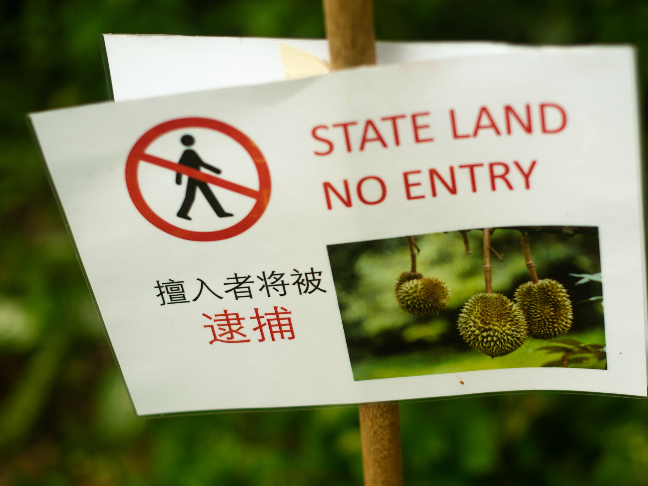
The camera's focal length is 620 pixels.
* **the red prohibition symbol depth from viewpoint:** 317 mm.
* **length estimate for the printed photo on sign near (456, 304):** 139 mm.
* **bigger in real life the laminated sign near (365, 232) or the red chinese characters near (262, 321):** The laminated sign.
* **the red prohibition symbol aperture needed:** 74 mm.
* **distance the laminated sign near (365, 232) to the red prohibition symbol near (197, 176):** 90 mm.
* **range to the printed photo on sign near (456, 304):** 336 mm.
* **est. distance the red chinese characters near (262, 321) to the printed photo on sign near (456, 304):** 107 mm.
